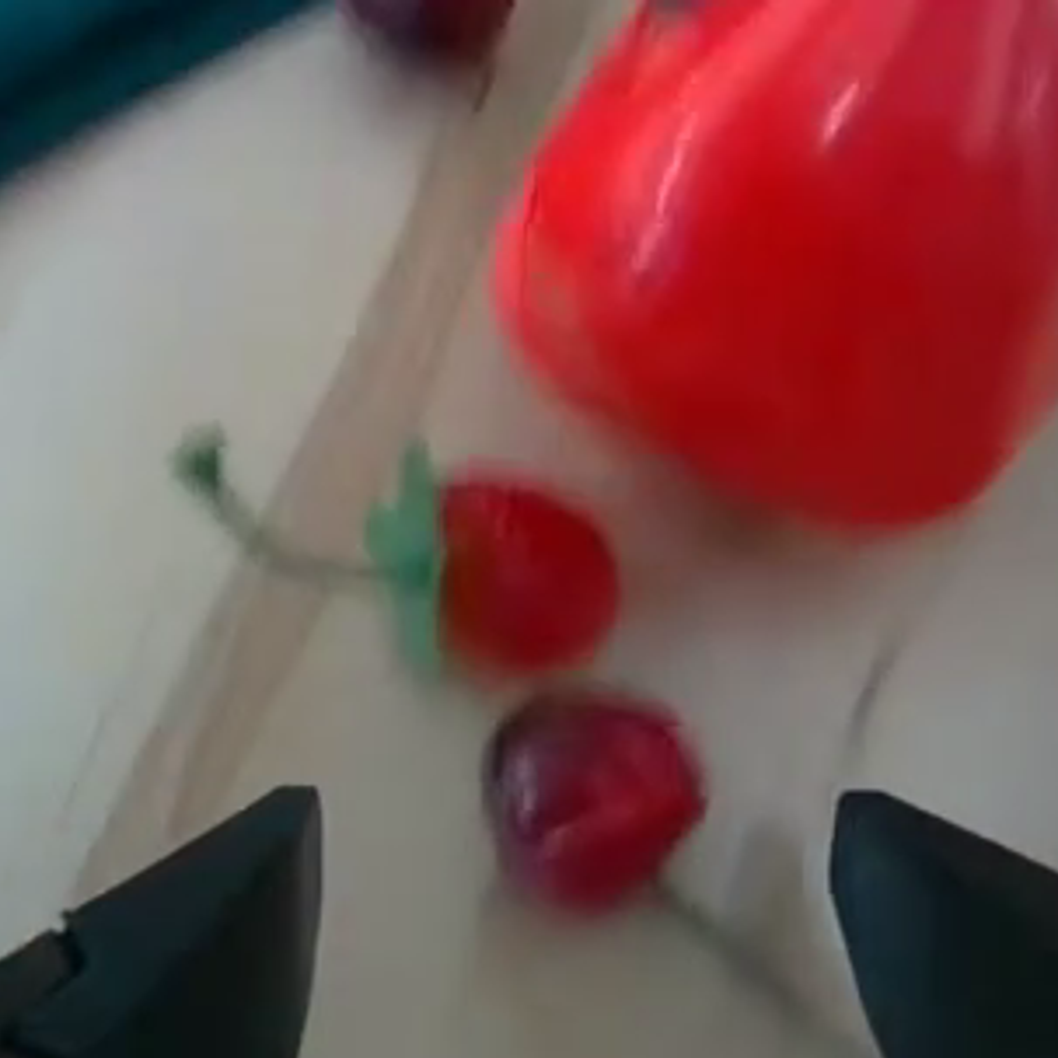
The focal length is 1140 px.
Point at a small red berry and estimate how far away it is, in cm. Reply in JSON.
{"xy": [595, 801], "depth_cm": 11.4}
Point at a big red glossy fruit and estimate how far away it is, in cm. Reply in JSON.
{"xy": [804, 228], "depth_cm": 9.4}
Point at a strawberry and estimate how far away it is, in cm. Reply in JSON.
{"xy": [487, 563], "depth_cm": 12.4}
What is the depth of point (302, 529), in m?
0.143
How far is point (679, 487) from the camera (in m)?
0.141
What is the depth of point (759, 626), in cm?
13.6
